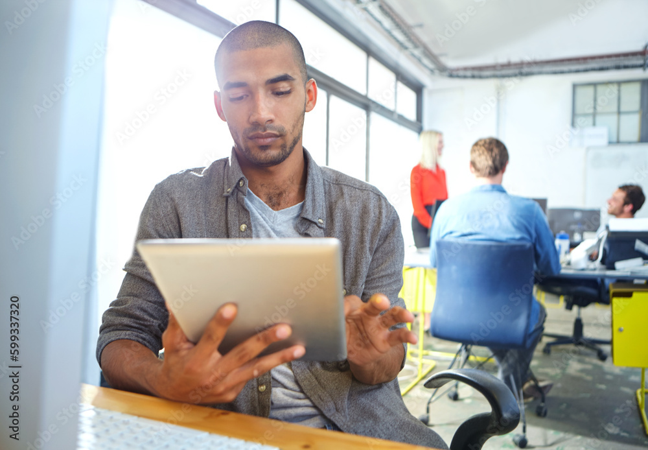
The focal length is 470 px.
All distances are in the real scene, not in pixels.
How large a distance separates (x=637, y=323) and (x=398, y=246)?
5.99ft

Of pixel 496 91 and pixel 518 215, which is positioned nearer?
pixel 518 215

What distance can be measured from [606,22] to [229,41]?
6436 millimetres

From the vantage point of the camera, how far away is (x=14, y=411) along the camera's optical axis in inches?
12.2

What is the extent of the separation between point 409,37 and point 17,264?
5872 millimetres

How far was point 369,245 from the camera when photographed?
3.66ft

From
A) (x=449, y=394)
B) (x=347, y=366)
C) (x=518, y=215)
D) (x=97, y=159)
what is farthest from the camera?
(x=449, y=394)

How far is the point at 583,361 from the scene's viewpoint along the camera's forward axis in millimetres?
3555

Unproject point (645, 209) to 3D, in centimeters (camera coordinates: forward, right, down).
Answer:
(672, 460, -22)

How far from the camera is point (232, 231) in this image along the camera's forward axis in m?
1.09

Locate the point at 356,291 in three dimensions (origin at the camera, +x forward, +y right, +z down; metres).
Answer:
(1.08, 0.07, 0.15)

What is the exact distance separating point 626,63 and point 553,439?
19.7ft

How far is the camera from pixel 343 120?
5.11 m

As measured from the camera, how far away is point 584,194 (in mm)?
6914

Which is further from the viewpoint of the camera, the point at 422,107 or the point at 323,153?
the point at 422,107

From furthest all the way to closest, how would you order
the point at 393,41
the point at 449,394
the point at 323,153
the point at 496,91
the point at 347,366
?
1. the point at 496,91
2. the point at 393,41
3. the point at 323,153
4. the point at 449,394
5. the point at 347,366

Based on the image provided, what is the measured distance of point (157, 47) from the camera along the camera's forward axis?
2516 mm

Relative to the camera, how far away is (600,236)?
3.00m

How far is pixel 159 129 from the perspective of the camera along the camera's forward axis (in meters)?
2.53

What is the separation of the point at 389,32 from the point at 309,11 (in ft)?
4.56

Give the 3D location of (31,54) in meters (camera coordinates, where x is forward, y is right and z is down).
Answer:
(0.30, -0.19, -0.11)

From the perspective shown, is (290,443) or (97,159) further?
(290,443)

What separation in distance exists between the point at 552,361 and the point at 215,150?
2.92 metres
